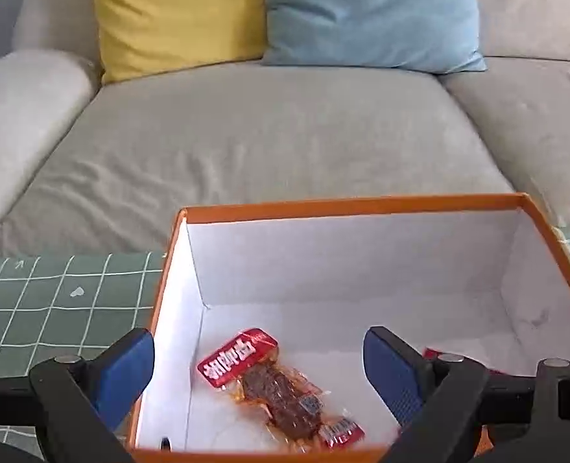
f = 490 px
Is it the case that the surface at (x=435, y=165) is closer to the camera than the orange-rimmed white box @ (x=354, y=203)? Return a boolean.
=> false
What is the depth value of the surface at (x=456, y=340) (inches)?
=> ~15.8 inches
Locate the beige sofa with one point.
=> (x=256, y=131)
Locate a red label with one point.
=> (x=239, y=357)
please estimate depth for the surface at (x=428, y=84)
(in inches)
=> ~32.9 inches
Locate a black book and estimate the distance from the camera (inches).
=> This image doesn't seem to have a black book in it.
